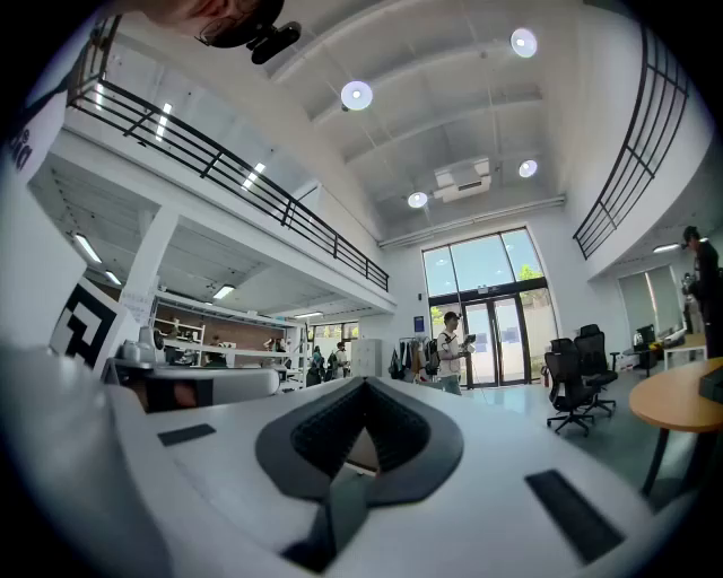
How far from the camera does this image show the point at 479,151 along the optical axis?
3459mm

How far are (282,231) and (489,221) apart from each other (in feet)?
18.894

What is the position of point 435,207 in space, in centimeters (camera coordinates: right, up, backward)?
(241.9, 293.3, -527.9)

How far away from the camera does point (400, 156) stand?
4.052 metres

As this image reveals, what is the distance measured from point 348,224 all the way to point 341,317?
11.216 ft

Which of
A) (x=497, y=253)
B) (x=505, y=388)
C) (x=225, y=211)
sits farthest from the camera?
(x=497, y=253)

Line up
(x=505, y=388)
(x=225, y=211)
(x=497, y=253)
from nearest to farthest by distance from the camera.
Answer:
1. (x=225, y=211)
2. (x=505, y=388)
3. (x=497, y=253)

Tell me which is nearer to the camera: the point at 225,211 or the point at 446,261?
the point at 225,211

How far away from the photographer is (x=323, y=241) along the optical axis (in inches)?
133.50

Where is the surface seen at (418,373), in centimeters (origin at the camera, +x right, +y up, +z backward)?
(138.9, -211.4, -410.2)

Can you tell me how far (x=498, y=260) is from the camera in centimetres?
437.2

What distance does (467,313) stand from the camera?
453.1cm

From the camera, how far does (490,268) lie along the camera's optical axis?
4455 mm

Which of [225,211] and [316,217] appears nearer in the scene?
[225,211]

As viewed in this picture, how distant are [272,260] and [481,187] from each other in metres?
5.476

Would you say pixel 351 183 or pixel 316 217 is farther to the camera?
pixel 351 183

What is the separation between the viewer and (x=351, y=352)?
5.236 metres

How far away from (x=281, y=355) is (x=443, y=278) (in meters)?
4.930

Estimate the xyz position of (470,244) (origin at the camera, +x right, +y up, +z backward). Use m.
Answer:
(3.457, 1.572, -4.983)

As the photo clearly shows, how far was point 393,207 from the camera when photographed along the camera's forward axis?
5699 mm

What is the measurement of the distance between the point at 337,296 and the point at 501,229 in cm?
541.7

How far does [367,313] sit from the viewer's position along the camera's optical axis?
579.6cm

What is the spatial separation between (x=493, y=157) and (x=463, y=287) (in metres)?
4.012
